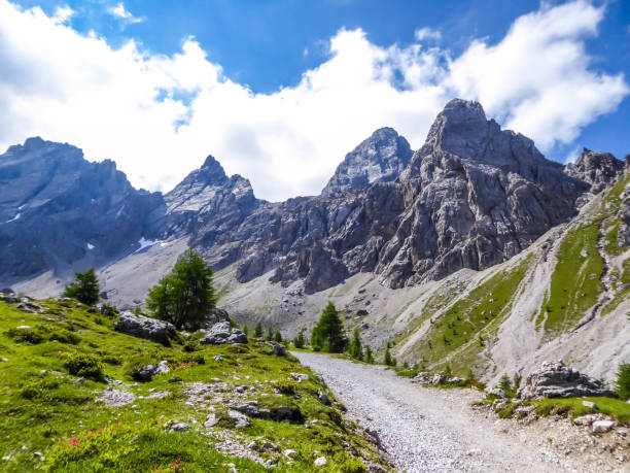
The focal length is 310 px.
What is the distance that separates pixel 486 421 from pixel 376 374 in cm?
2500

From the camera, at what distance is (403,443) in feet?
63.1

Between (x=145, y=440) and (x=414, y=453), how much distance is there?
49.0 ft

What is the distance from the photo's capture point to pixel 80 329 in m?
32.6

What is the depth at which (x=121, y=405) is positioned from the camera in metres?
14.5

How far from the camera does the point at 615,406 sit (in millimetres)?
20328

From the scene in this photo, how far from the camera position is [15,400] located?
12070 millimetres

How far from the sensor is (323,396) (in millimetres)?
22578

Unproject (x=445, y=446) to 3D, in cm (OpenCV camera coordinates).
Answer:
(806, 1300, 1930)

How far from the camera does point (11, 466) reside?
8680mm

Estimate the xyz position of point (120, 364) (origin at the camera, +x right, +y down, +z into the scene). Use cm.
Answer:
(-1423, 936, 2286)

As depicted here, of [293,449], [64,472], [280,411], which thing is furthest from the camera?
[280,411]

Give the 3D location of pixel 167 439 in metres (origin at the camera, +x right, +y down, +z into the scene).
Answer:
(-4.98, 6.84, 10.51)

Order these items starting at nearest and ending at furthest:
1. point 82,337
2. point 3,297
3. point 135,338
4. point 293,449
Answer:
1. point 293,449
2. point 82,337
3. point 135,338
4. point 3,297

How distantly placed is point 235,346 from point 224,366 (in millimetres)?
11980

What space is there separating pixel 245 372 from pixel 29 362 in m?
14.6

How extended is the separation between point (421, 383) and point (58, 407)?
3993 cm

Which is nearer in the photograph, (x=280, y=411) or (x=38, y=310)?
(x=280, y=411)

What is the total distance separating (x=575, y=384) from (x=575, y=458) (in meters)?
9.98

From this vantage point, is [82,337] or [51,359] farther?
[82,337]

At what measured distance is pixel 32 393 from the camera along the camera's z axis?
12.8m

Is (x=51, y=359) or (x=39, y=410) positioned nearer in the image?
(x=39, y=410)

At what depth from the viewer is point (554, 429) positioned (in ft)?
68.2
